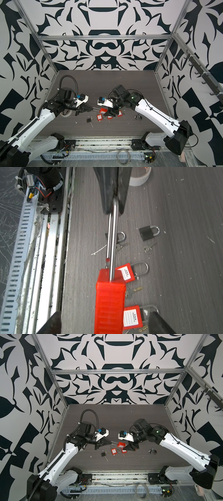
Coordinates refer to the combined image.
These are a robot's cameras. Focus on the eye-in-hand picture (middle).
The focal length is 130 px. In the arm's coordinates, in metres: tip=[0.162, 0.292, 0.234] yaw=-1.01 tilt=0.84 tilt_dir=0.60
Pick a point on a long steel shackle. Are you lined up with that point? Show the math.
Long steel shackle: at (112, 238)
Where the gripper would land if lowered vertically: (104, 318)
Error right in the picture ≈ 0.006 m
Error up in the picture ≈ 0.052 m
Picture right, in the arm's axes = (cos(yaw), sin(yaw)) = (cos(-1.01), sin(-1.01)) = (0.532, -0.847)
Picture up, in the arm's axes = (-sin(yaw), cos(yaw)) = (0.847, 0.532)
Move = error right × picture right + error up × picture up = 0.006 × (0.532, -0.847) + 0.052 × (0.847, 0.532) = (0.047, 0.023) m
Goal = tip + move = (0.162, 0.292) + (0.047, 0.023) = (0.209, 0.315) m
Length of the move = √(0.047² + 0.023²) = 0.052 m
Lined up (within 0.02 m)? 0.052 ≥ 0.02, so no
